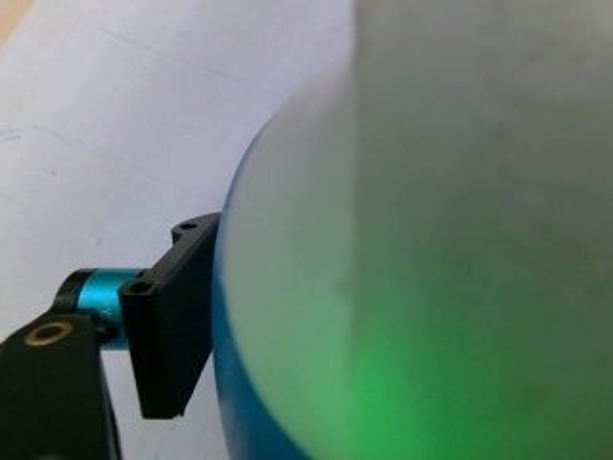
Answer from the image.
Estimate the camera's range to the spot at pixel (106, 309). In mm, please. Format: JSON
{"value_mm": 82}

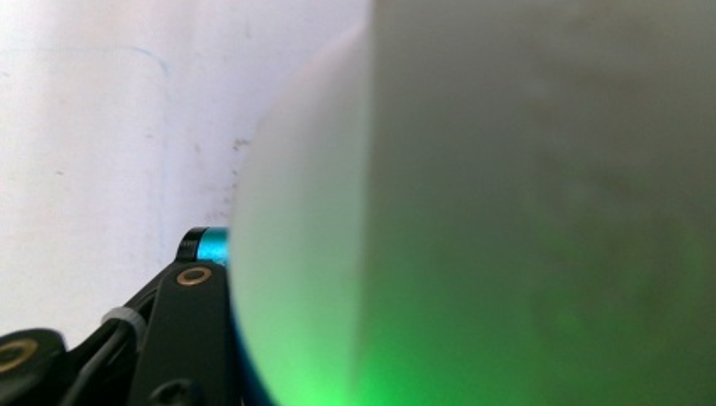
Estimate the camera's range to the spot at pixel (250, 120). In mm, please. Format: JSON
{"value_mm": 288}

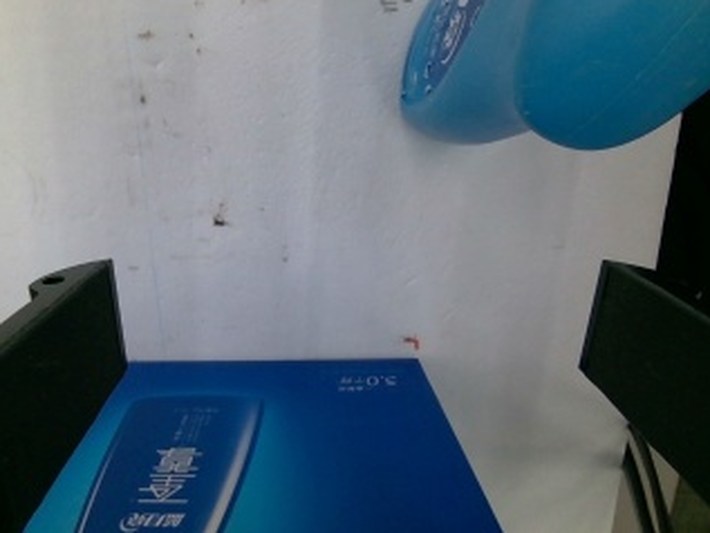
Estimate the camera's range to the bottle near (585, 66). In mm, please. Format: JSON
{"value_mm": 111}

